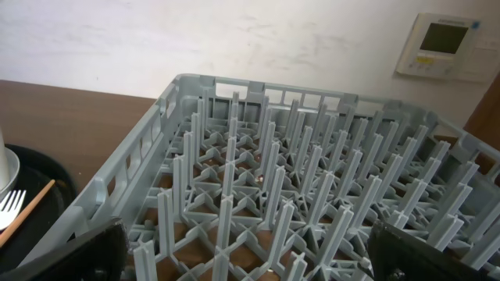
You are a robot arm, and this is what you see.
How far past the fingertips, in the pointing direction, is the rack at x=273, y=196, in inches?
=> approx. 6.3 inches
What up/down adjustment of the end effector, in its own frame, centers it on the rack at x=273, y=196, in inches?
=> 4.1 inches down
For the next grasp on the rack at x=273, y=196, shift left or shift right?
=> right
